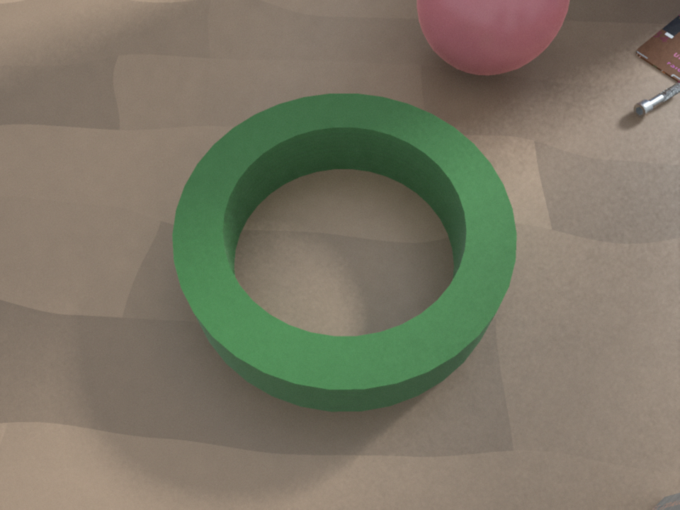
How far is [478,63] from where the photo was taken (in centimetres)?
22.9

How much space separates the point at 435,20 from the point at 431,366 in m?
0.129

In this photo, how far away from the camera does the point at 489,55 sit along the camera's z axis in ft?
0.735

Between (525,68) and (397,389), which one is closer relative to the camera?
(397,389)

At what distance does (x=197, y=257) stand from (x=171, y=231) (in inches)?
1.48

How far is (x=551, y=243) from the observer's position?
217mm

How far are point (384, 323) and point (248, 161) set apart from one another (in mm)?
70

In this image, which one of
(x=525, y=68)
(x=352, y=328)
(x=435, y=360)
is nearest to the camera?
(x=435, y=360)

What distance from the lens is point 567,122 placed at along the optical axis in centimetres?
24.3

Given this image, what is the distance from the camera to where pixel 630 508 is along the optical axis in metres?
0.175

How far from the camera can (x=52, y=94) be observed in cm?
24.9

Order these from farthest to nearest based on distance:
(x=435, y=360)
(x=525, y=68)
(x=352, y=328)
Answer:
(x=525, y=68)
(x=352, y=328)
(x=435, y=360)

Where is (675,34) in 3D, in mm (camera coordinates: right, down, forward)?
(144, -95, 265)

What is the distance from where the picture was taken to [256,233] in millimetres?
219

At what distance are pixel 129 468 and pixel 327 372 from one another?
67 millimetres

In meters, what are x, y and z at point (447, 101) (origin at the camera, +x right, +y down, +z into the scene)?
(0.043, -0.062, 0.248)

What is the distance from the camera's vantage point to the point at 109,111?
0.805ft

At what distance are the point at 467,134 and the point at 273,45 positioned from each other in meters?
0.092

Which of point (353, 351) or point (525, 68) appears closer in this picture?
point (353, 351)

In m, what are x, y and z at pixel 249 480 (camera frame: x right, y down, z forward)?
(-0.026, 0.066, 0.179)

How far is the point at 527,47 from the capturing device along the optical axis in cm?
22.2

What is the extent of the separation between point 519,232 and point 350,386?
0.091 meters

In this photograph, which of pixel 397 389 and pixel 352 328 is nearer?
pixel 397 389
